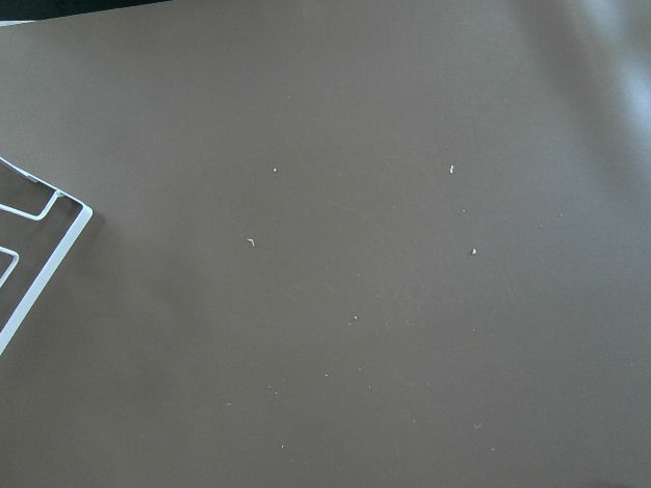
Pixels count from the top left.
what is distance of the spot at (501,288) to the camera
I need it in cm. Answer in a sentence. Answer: The spot at (501,288) sits about 38.1 cm away.
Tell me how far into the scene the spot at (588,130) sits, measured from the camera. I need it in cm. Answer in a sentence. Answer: It's 41.7 cm away.
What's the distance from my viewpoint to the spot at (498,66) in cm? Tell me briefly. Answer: Looks like 42.9 cm.
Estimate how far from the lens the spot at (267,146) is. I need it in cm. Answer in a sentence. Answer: The spot at (267,146) sits about 40.2 cm away.
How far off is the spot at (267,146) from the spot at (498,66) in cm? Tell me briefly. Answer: approx 21.7 cm
